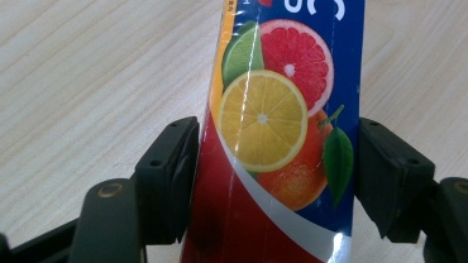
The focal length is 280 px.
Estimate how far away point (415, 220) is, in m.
0.07
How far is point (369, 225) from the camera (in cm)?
13.8
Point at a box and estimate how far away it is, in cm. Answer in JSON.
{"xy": [272, 199], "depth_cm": 7.7}
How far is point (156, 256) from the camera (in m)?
0.12
